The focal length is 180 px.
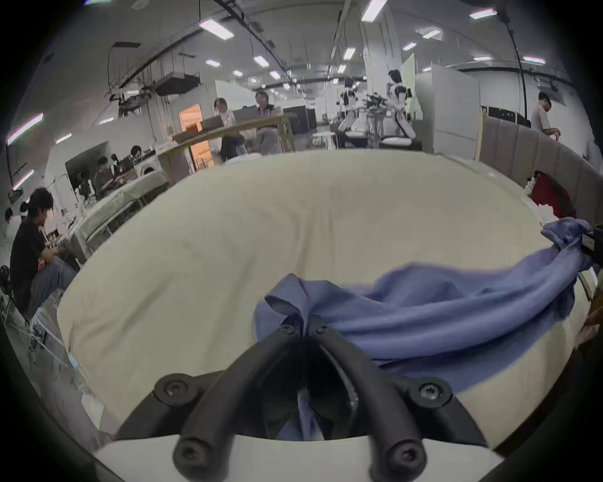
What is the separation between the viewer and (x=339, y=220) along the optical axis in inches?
12.31

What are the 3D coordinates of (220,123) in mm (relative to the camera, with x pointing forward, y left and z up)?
(1718, 996, 1431)

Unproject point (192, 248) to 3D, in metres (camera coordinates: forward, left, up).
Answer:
(0.302, 0.209, -0.013)

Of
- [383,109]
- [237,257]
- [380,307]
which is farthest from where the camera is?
[383,109]

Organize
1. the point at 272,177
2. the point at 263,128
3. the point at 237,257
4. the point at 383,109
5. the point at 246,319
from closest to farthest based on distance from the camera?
the point at 246,319
the point at 237,257
the point at 272,177
the point at 263,128
the point at 383,109

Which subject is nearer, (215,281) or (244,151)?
(215,281)

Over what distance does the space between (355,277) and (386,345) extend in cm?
10.6

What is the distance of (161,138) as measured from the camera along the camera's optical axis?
185.54 inches

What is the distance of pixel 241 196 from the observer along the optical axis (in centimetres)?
47.5

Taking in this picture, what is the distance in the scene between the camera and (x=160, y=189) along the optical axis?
1.464m

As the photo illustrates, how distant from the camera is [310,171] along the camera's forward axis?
1.927ft

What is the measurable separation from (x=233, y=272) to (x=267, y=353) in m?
0.184

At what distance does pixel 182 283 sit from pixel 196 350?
0.390 feet

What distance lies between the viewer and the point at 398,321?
0.116 m

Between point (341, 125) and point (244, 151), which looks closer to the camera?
point (244, 151)

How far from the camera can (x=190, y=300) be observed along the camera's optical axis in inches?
7.98

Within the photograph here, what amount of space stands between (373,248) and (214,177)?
0.795m

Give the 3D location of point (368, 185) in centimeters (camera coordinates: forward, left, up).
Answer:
(43.1, -17.3, 14.5)

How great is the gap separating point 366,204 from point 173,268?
1.290ft

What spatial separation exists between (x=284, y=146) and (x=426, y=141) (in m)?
2.657

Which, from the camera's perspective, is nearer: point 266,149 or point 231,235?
point 231,235

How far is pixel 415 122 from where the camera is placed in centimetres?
253.6

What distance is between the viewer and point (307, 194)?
16.70 inches
